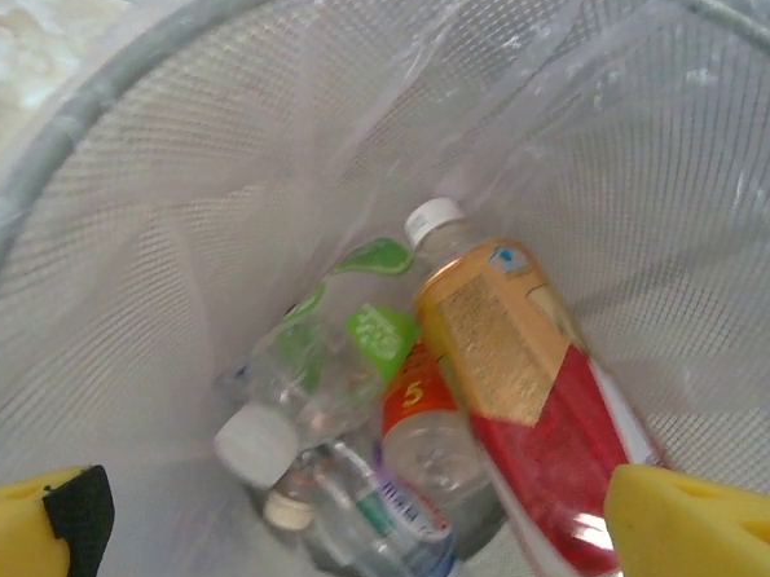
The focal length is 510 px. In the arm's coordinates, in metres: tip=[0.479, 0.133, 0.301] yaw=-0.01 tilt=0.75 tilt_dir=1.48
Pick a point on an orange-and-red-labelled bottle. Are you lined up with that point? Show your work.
Orange-and-red-labelled bottle: at (524, 410)
Spot straight below the gripper: (327, 468)
Offset right in the picture ≈ 0.077 m
Offset up in the picture ≈ 0.024 m
Picture right, in the arm's axes = (cos(yaw), sin(yaw)) = (cos(-0.01), sin(-0.01)) = (1.000, -0.010)
Picture up, in the arm's axes = (-sin(yaw), cos(yaw)) = (0.010, 1.000)
Move = offset right · picture right + offset up · picture up = 0.077 · (1.000, -0.010) + 0.024 · (0.010, 1.000) = (0.077, 0.023) m
Goal = tip + move = (0.479, 0.133) + (0.077, 0.023) = (0.556, 0.156) m
Length of the move = √(0.077² + 0.023²) = 0.080 m
Lined up (within 0.02 m)? 0.080 ≥ 0.02, so no
